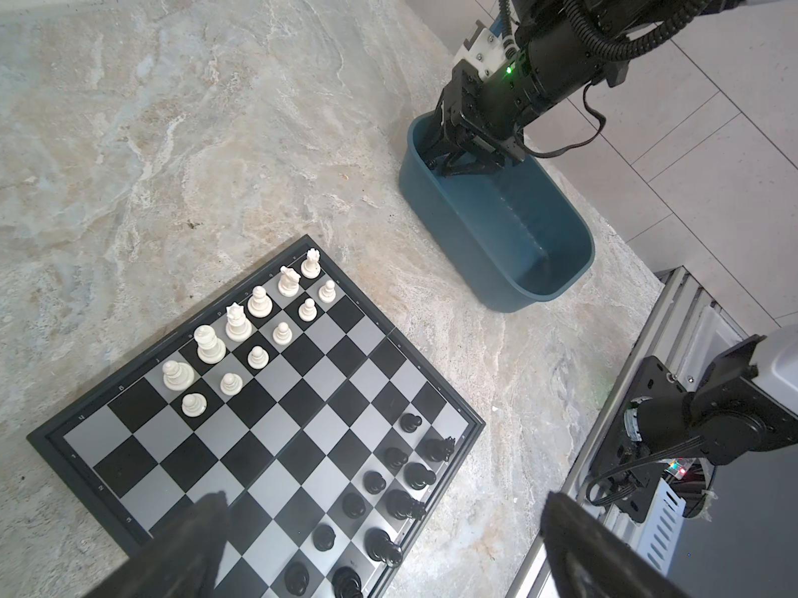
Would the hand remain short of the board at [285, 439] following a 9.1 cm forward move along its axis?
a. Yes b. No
a
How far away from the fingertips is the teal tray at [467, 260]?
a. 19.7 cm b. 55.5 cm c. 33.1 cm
c
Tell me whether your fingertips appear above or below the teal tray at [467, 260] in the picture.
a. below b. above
a
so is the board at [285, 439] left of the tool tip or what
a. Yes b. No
a
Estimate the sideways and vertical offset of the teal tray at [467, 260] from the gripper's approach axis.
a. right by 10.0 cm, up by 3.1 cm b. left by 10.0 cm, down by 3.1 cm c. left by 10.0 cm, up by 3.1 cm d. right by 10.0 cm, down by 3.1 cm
d
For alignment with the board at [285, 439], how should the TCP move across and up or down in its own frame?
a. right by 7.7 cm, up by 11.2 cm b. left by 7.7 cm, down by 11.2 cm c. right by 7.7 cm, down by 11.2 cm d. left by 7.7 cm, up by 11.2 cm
b
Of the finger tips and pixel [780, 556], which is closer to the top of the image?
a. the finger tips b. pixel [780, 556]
a
